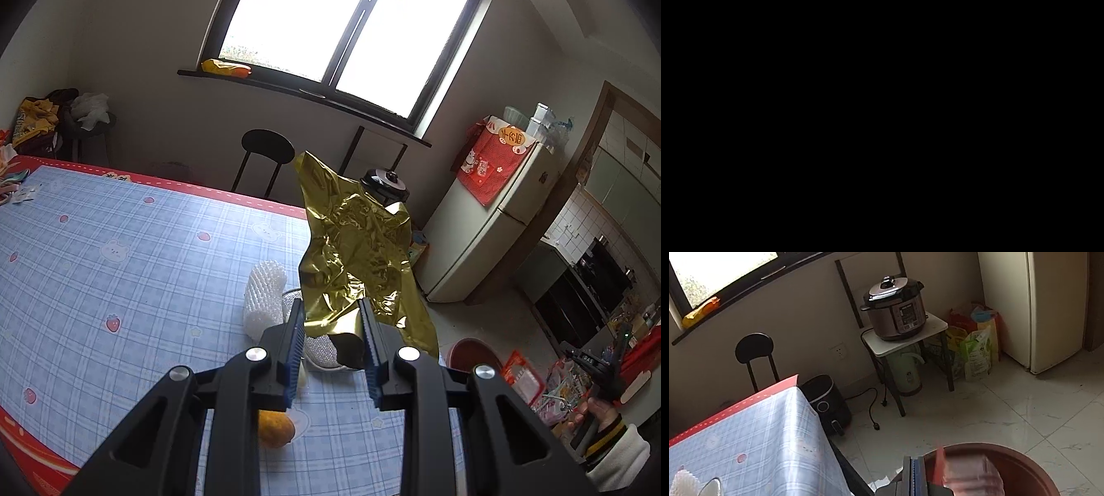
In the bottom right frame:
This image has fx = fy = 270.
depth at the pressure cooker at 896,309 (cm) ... 112.0
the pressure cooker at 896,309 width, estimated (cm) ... 27.3
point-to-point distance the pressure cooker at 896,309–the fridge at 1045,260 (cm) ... 74.3
